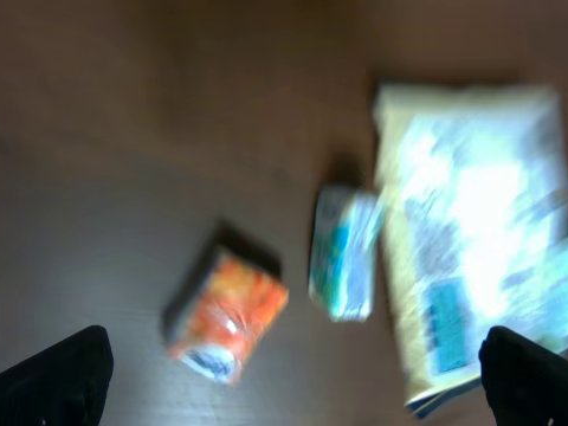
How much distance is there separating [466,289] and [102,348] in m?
0.250

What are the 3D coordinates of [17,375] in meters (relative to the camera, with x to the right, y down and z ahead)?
(-0.048, 0.029, 0.069)

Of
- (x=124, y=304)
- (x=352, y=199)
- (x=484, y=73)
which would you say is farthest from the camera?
(x=484, y=73)

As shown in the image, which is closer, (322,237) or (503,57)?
(322,237)

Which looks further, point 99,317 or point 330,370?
point 330,370

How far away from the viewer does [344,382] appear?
300 mm

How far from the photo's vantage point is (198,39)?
236mm

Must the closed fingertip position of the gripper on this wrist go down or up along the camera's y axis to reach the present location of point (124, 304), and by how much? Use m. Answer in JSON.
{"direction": "down", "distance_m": 0.026}

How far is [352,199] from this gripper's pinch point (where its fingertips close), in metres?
0.146

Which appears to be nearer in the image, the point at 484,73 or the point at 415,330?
the point at 415,330

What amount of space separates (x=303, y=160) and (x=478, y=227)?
13.0 cm

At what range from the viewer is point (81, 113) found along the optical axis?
22.7 cm

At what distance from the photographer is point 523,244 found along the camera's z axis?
267 millimetres

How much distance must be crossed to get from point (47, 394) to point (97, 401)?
0.020 meters

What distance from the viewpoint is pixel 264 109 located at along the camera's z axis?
253 mm

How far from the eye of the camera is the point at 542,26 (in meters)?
0.291

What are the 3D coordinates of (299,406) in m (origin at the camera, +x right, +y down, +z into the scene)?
(0.012, 0.149, 0.294)

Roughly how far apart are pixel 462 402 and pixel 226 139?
0.989 ft

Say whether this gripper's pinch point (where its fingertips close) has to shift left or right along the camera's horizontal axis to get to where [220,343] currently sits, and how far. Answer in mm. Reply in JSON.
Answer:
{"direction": "left", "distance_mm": 40}

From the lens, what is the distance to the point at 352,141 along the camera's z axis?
270 mm

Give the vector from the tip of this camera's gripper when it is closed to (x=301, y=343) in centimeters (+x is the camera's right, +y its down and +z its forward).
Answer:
(1.2, 6.4, 19.1)

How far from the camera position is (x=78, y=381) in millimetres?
84

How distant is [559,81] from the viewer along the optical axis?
30.2 cm

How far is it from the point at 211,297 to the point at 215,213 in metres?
0.055

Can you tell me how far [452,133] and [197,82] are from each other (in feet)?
0.540

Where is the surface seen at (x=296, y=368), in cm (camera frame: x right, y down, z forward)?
(0.9, 11.7, 28.8)

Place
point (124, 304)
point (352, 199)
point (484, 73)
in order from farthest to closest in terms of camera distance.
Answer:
point (484, 73) > point (124, 304) > point (352, 199)
